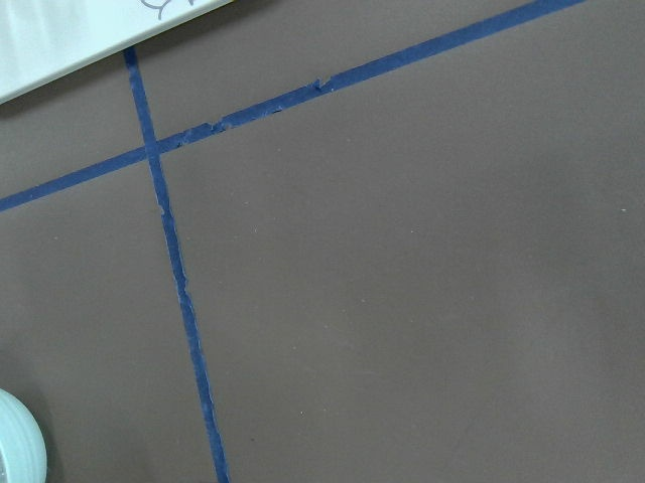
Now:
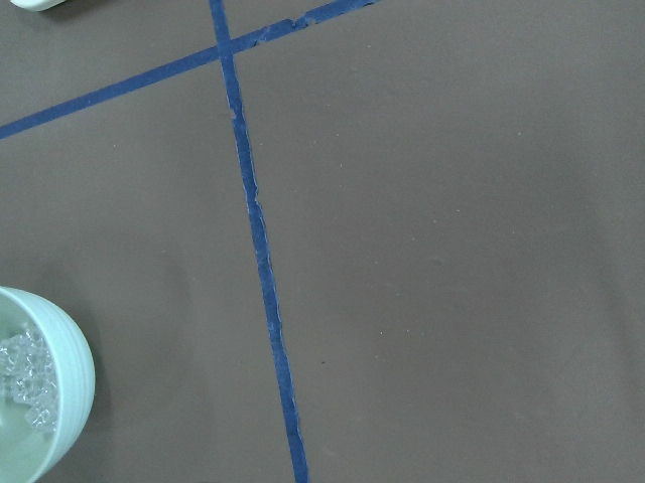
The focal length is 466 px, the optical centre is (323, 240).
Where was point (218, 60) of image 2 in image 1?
[146, 160]
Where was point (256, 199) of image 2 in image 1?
[186, 289]
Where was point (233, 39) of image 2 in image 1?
[159, 141]
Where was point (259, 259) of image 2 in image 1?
[191, 344]
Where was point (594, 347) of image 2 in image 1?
[484, 424]
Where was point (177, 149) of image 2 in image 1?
[113, 242]
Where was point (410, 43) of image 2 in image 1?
[315, 148]
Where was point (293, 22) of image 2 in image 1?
[212, 126]
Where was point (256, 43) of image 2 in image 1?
[180, 145]
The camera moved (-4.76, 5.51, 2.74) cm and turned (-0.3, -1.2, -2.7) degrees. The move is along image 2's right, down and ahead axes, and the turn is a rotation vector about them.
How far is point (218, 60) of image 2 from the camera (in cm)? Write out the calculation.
In image 1: (146, 160)
Lens distortion: small
Without the rotation = (146, 160) rotated by (0.3, 1.2, 2.7) degrees = (161, 150)
Parallax in y = 150 - 60 = 90 px
Pixels from centre = 150 - 240 = -90 px
Depth = (focal length × move down - pixels from centre × move ahead) / parallax = (466 × 5.51 - (-90) × 2.74) / 90 = (2567.66 - (-246.6)) / 90 = 2814.26 / 90 = 31.3 cm
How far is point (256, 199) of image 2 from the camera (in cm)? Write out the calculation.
In image 1: (186, 289)
Lens distortion: small
Without the rotation = (186, 289) rotated by (0.3, 1.2, 2.7) degrees = (195, 280)
Parallax in y = 280 - 199 = 81 px
Pixels from centre = 280 - 240 = 40 px
Depth = (focal length × move down - pixels from centre × move ahead) / parallax = (466 × 5.51 - 40 × 2.74) / 81 = (2567.66 - 109.6) / 81 = 2458.06 / 81 = 30.3 cm
